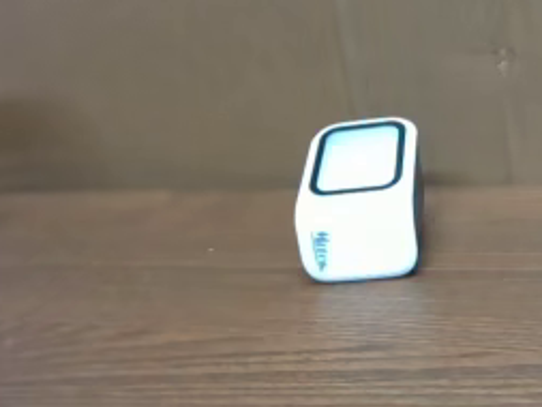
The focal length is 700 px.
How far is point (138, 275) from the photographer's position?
632 millimetres

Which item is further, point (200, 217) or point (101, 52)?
point (101, 52)

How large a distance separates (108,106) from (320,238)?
0.41m

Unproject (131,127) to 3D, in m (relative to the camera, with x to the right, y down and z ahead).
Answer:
(-0.149, -0.085, 0.835)

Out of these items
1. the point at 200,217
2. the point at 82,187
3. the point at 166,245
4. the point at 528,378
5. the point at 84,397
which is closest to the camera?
the point at 528,378

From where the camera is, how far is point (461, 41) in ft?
1.94

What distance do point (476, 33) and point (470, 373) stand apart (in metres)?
0.32

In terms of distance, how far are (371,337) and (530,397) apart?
121 mm

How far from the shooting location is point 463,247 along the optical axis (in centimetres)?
52.9

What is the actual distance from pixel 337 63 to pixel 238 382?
1.107 ft

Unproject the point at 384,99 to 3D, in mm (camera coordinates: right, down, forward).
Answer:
(108, -98, 654)

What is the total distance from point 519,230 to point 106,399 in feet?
1.06

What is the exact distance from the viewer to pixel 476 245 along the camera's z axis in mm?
528

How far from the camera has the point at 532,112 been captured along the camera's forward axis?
23.05 inches

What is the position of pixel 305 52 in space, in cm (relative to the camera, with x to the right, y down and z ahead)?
(3.5, -14.4, 67.6)

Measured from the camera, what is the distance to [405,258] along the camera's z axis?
0.50 metres

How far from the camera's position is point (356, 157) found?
54.5 cm

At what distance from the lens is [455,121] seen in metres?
0.63

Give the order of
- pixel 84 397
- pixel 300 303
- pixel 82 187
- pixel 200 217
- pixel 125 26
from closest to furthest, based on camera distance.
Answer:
1. pixel 84 397
2. pixel 300 303
3. pixel 200 217
4. pixel 125 26
5. pixel 82 187

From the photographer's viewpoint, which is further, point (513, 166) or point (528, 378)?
point (513, 166)

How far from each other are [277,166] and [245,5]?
16.6 centimetres

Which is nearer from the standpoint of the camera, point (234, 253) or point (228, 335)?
point (228, 335)

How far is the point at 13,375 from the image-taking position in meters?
0.53
